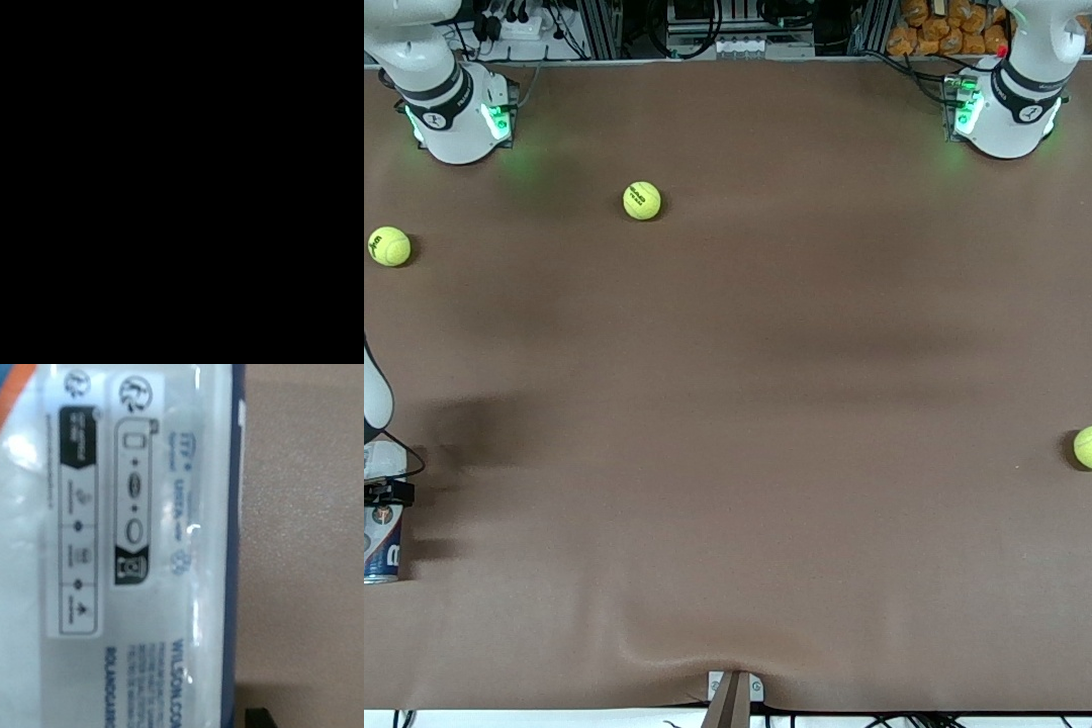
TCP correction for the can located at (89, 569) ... left by 0.1 cm, then up by 6.7 cm
